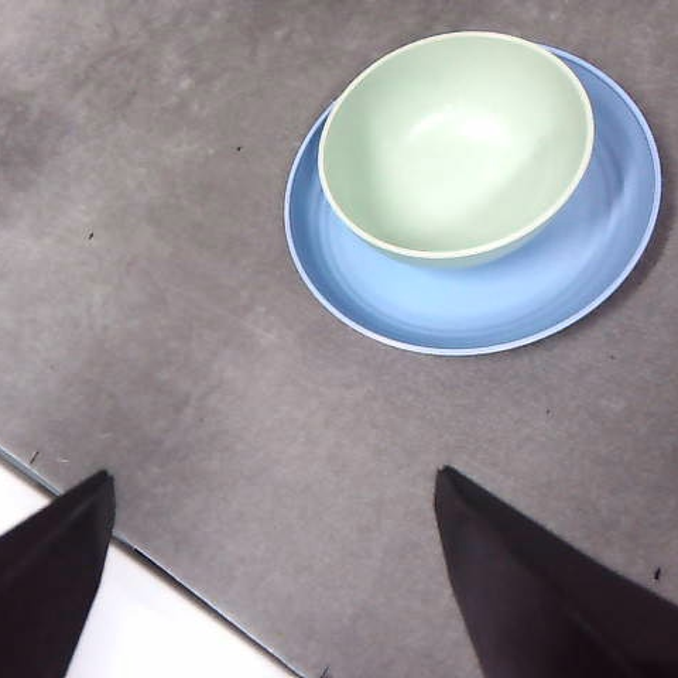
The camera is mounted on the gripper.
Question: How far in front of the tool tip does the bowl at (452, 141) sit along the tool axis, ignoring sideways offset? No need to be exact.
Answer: ~0.30 m

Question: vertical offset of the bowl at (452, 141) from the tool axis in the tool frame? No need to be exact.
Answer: Up 0.04 m

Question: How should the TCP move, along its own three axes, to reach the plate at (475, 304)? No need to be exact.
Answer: Right 0.11 m; down 0.04 m; forward 0.23 m

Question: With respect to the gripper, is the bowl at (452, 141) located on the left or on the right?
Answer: Right

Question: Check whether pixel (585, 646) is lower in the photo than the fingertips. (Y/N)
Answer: Y

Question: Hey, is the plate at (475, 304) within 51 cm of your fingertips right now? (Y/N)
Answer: Y

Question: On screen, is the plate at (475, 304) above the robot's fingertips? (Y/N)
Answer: Y

